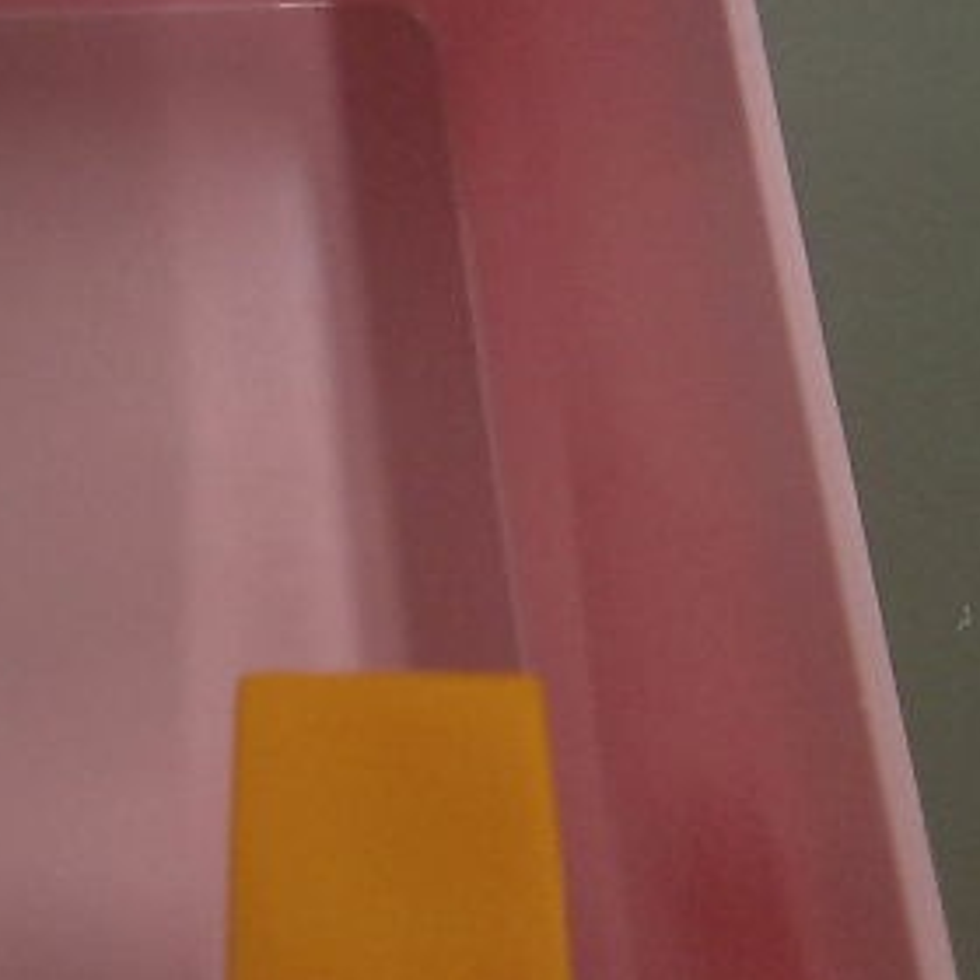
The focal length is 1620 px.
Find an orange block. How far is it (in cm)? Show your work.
Location: (400, 922)
Edge pixels: (232, 890), (561, 890)
Apparent size = 561 - 232 = 329 px
Real size: about 2.9 cm
Depth = focal length * real size / apparent size = 1620 * 2.9 / 329 = 14.3 cm
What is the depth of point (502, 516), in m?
0.273
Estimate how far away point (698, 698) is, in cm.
20.9
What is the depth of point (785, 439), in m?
0.185
